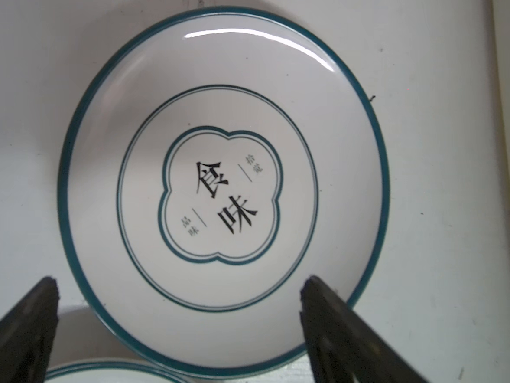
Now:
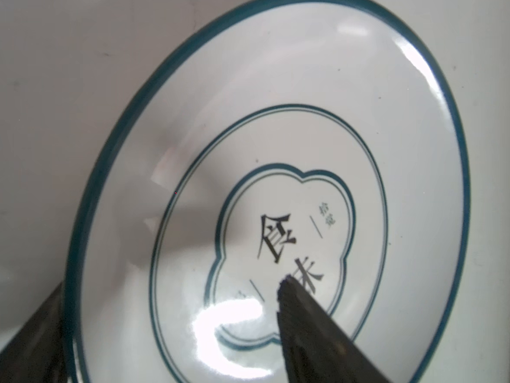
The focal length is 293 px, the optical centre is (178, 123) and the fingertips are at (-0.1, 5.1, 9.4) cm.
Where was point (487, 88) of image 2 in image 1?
[423, 63]
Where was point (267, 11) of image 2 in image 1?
[184, 22]
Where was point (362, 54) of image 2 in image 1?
[271, 47]
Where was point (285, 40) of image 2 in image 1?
[205, 42]
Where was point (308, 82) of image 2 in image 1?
[226, 68]
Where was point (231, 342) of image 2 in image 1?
[181, 254]
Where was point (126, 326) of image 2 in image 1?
[100, 227]
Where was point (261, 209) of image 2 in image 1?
[196, 158]
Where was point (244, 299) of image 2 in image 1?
[189, 222]
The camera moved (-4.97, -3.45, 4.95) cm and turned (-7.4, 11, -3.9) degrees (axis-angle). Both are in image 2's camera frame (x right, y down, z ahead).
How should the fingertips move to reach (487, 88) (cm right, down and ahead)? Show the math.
Match in image 1: (423, 63)
Lens distortion: small
Corrected for the turn = (423, 63) rotated by (7.4, -11, 3.9) degrees = (349, 46)
Shift in x = 349 - 487 = -138 px
Pixels from centre = 349 - 178 = 171 px
Depth = (focal length × move right - pixels from centre × move ahead) / shift = (293 × (-4.97) - 171 × 4.95) / (-138) = (-1456.21 - 846.45) / (-138) = -2302.66 / (-138) = 16.7 cm
Right of the camera = (x - centre x) × depth / focal length = (487 - 178) × 16.7 / 293 = 17.6 cm
Down from the camera = (y - centre y) × depth / focal length = (88 - 123) × 16.7 / 293 = -2.0 cm
Offset = (right, down, depth) - fingertips = (17.6, -2.0, 16.7) - (-0.1, 5.1, 9.4) = (17.7, -7.1, 7.3) cm
Would the fingertips close on that exact spot? no
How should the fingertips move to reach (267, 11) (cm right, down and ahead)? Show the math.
Match in image 1: (184, 22)
Lens distortion: small
Corrected for the turn = (184, 22) rotated by (7.4, -11, 3.9) degrees = (135, -26)
Shift in x = 135 - 267 = -132 px
Pixels from centre = 135 - 178 = -43 px
Depth = (focal length × move right - pixels from centre × move ahead) / shift = (293 × (-4.97) - (-43) × 4.95) / (-132) = (-1456.21 - (-212.85)) / (-132) = -1243.36 / (-132) = 9.4 cm
Right of the camera ≈ 2.9 cm
Down from the camera ≈ -3.4 cm
Offset = (right, down, depth) - fingertips = (2.9, -3.4, 9.4) - (-0.1, 5.1, 9.4) = (3.0, -8.5, 0.0) cm
Would the fingertips close on that exact spot? no
